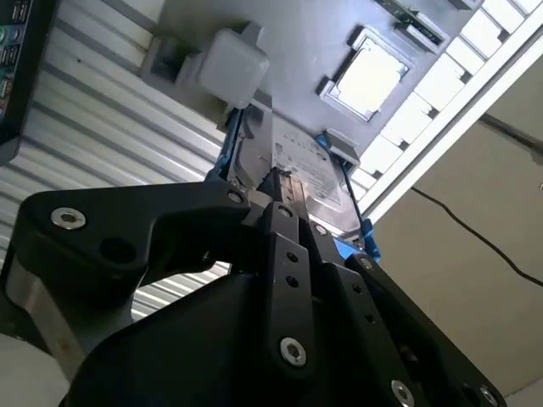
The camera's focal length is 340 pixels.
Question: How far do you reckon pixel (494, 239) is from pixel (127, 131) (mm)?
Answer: 1598 mm

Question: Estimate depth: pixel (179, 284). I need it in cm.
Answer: 43.7 cm

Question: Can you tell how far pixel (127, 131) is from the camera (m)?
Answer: 0.325 m

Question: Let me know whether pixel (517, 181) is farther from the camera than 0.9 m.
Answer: Yes

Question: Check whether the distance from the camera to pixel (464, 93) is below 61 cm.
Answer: Yes

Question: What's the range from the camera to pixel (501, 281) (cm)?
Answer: 157.8 cm

